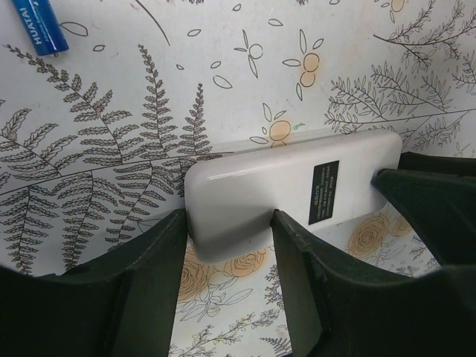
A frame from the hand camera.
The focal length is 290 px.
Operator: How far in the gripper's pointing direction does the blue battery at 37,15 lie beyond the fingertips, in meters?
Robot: 0.015
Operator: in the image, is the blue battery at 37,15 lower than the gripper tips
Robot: no
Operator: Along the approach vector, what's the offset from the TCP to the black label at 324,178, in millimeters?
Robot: 19
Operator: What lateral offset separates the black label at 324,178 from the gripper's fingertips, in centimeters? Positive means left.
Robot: -5.0
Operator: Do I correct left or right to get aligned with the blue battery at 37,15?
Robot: left
